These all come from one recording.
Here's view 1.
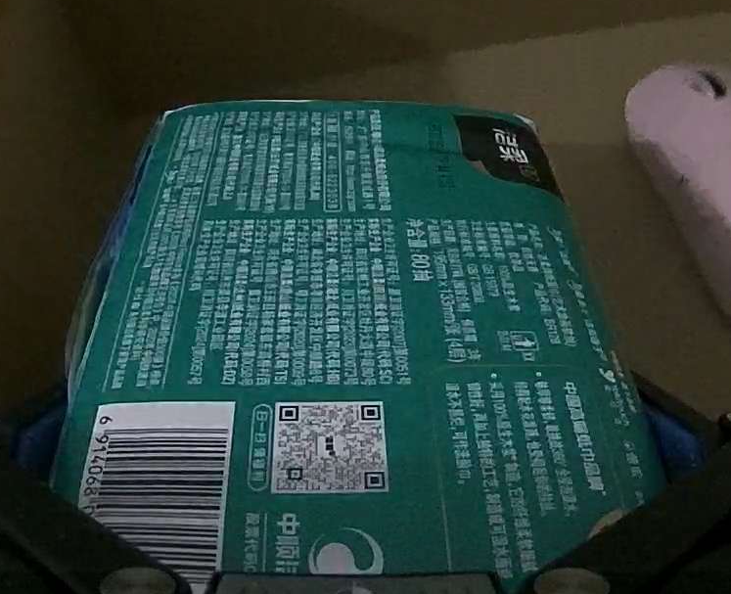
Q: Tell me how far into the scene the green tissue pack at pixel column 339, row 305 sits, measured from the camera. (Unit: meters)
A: 0.120
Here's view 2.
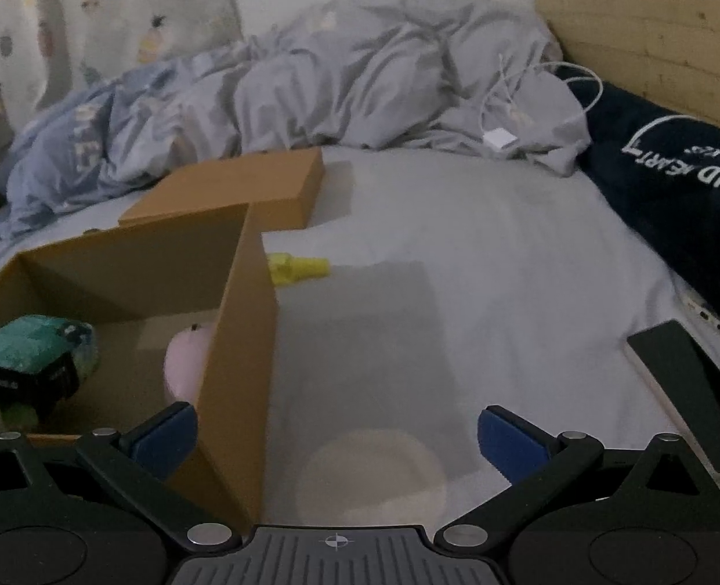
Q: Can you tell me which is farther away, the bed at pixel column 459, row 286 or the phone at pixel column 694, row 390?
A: bed
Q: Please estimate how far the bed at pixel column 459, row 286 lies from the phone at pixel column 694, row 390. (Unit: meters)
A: 0.252
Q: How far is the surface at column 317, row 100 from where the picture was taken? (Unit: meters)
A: 0.881
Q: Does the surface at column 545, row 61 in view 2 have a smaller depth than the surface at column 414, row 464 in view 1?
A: no
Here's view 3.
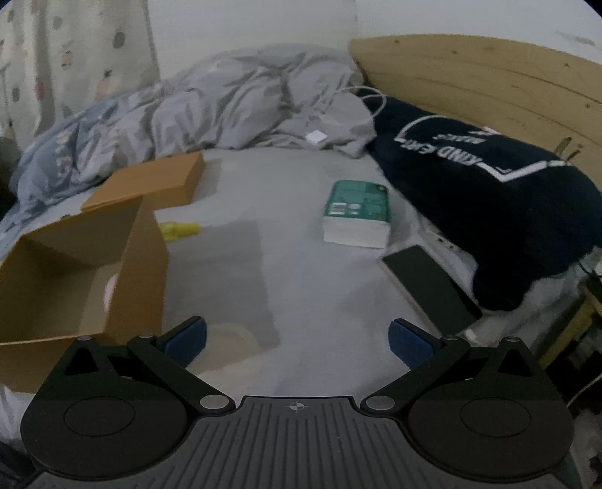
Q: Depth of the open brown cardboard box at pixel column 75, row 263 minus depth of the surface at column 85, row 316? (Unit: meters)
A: 0.061
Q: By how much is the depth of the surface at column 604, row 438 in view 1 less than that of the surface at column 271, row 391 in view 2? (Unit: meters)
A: 0.239
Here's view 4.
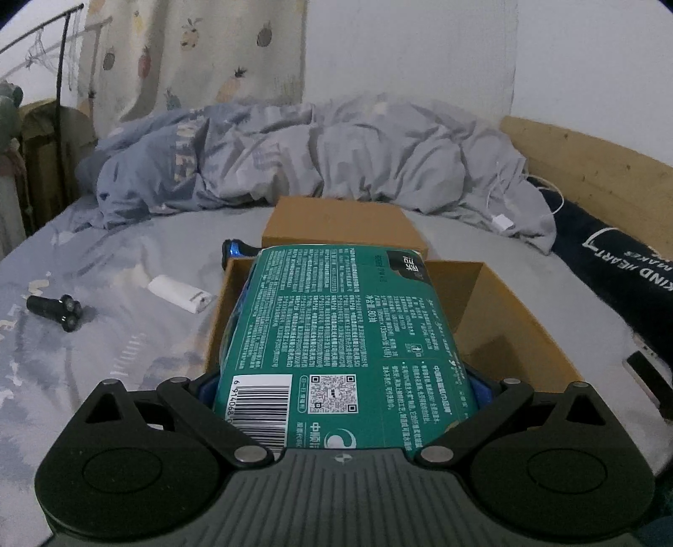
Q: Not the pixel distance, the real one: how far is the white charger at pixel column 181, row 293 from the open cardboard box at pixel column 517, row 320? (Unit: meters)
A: 0.438
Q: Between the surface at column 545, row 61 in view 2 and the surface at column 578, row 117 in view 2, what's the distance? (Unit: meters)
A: 0.248
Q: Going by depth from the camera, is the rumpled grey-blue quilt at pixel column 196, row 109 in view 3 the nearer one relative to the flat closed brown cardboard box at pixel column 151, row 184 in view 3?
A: no
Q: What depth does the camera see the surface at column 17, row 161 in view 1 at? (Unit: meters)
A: 0.172
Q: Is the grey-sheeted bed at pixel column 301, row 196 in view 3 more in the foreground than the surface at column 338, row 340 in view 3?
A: no
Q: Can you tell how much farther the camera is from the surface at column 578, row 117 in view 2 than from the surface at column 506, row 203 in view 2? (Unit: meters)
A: 0.124
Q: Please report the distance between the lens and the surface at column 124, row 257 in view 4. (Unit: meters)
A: 0.496
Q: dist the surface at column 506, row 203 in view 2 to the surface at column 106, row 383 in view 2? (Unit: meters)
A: 0.549
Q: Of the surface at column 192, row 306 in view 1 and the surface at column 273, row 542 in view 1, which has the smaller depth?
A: surface at column 273, row 542 in view 1
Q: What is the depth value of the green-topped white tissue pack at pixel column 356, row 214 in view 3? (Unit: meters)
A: 0.397
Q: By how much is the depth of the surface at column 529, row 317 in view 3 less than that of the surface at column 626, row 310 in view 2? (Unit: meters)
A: 0.074
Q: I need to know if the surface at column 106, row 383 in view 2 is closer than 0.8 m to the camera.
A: yes
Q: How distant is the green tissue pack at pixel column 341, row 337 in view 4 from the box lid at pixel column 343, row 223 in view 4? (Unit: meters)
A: 0.503
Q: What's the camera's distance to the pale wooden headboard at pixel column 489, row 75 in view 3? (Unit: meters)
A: 0.528
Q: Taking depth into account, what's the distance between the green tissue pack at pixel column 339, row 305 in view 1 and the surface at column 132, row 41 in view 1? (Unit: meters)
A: 0.173
